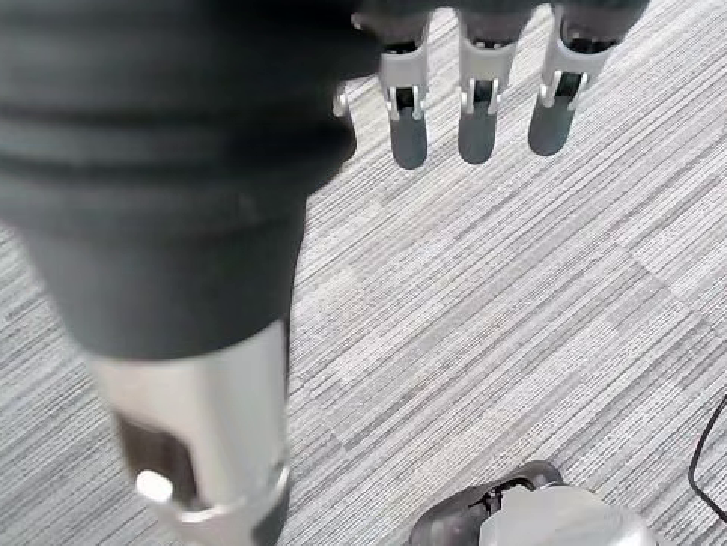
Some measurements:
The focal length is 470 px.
Camera distance of pixel (694, 370) in cm?
=> Along the camera's viewing axis, pixel (694, 370) is 54.5 cm out.
At what distance from the camera does pixel (375, 488) appear in cm?
=> The distance between the lens and pixel (375, 488) is 54.4 cm.
Straight-line distance, pixel (694, 370) to pixel (351, 515) in cm?
=> The distance separating pixel (694, 370) and pixel (351, 515) is roughly 43.9 cm.
Given pixel (208, 525) and pixel (351, 515), return the one farther from the camera.
=> Of the pair pixel (208, 525) and pixel (351, 515), the one farther out is pixel (351, 515).
